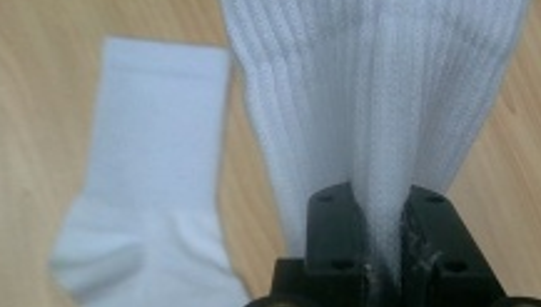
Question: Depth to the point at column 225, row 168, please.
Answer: About 30.8 cm.

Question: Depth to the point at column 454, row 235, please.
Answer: About 8.4 cm.

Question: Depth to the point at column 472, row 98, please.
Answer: About 12.0 cm.

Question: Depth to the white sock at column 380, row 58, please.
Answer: About 10.5 cm.

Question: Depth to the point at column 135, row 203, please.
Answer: About 29.5 cm.

